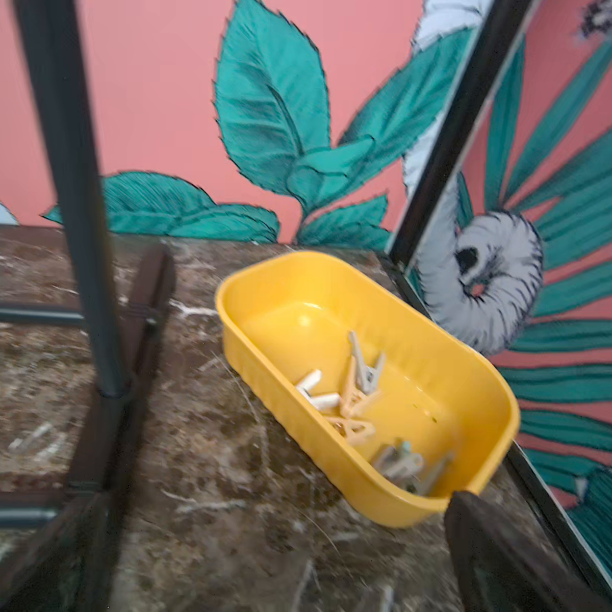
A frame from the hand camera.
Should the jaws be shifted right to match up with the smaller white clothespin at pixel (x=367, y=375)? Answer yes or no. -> Yes.
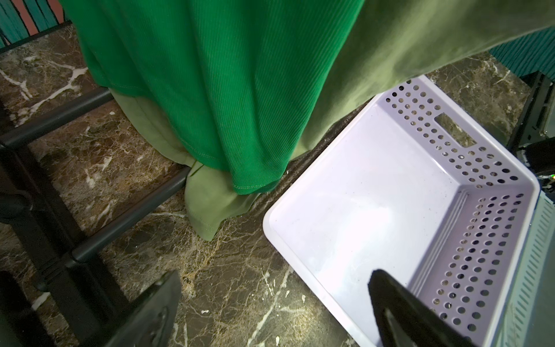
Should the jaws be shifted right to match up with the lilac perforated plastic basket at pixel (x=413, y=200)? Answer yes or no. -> Yes.
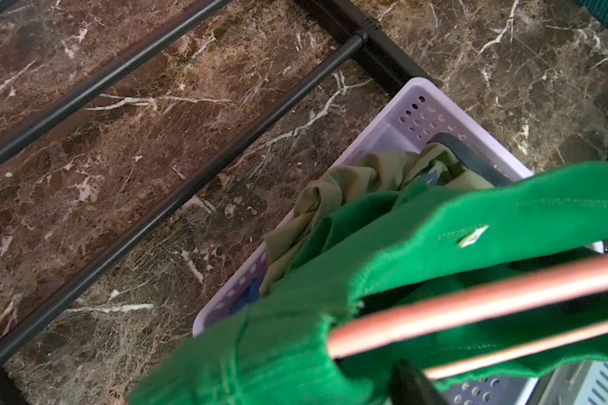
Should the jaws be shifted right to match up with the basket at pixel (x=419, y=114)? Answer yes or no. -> Yes.
